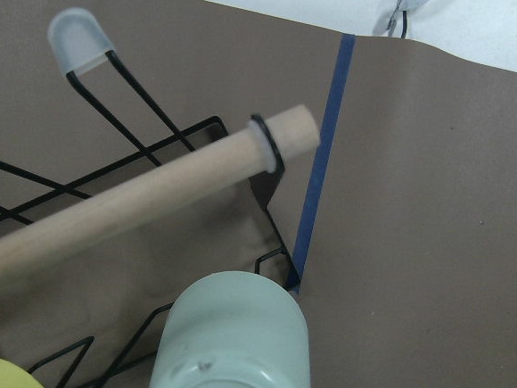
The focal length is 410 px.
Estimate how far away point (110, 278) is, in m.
0.29
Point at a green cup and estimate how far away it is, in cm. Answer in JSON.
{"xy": [230, 350], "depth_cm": 14.2}
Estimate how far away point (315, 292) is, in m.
0.29
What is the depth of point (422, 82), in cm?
30.2
